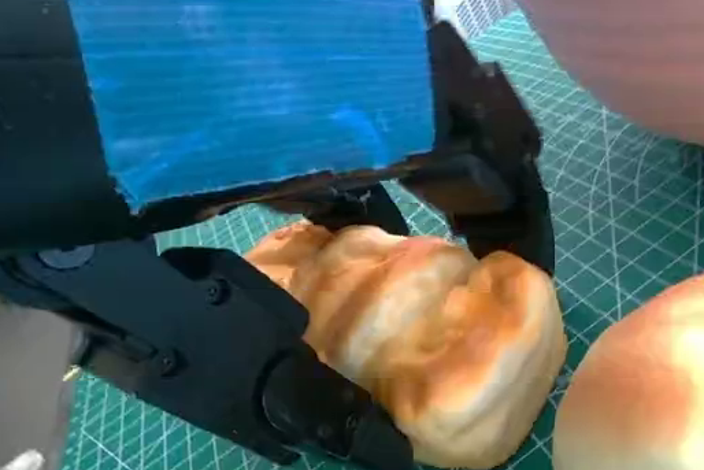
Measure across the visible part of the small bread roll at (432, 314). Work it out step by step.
Actual size ≈ 6.9 cm
Edges: (349, 227), (533, 421)
Size in the image = √((533 − 349)² + (421 − 227)²) = 267 px
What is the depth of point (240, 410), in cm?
8.7
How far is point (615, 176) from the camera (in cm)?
20.1
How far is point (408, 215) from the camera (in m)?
0.241
